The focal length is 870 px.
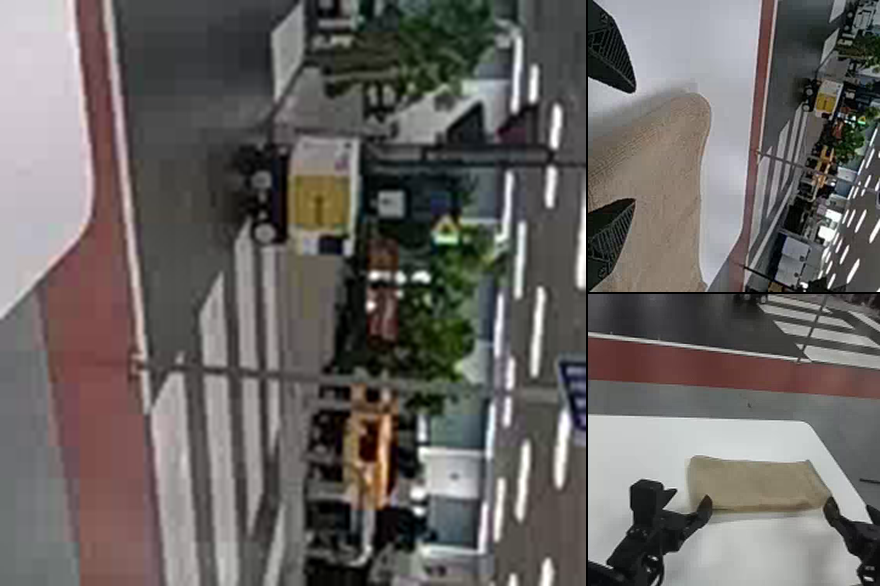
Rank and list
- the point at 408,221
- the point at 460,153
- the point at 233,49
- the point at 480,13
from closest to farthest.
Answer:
the point at 233,49 < the point at 460,153 < the point at 480,13 < the point at 408,221

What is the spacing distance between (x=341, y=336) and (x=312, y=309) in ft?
8.000

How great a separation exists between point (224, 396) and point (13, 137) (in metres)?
4.711

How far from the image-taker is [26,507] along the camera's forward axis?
243.3 cm

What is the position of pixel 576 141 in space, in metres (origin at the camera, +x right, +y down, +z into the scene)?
(2.849, -1.586, 9.677)

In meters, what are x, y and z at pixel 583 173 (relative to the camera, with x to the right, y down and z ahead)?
(2.749, -1.180, 9.116)

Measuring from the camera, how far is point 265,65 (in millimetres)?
6273

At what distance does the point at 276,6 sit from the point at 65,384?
4671mm

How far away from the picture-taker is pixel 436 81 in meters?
8.900

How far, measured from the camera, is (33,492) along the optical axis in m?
2.472

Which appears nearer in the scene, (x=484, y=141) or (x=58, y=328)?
(x=58, y=328)

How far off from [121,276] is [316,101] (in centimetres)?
532.4

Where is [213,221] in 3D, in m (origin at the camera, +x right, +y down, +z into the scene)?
(-0.451, -0.399, 4.809)

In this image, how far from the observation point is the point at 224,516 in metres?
5.269

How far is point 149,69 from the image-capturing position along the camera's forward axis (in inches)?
141.64

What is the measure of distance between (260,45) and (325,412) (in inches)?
153.66

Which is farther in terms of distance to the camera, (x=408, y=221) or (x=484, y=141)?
(x=408, y=221)

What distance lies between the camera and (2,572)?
2.288 metres

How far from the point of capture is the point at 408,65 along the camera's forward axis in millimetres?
8755

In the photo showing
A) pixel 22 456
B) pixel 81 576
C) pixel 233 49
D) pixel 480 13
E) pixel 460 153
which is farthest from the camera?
pixel 480 13

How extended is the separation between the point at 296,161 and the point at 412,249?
835.4cm

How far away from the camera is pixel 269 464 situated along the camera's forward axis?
6.857 meters

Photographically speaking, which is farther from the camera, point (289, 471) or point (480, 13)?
point (480, 13)
